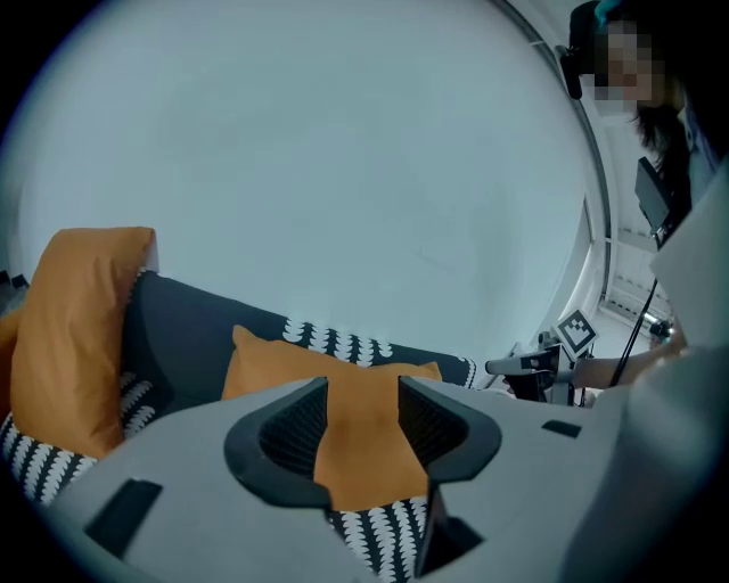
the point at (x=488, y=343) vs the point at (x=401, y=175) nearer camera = point at (x=401, y=175)
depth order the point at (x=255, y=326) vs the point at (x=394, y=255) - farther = point at (x=394, y=255)
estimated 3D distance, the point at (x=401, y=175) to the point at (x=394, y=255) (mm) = 207
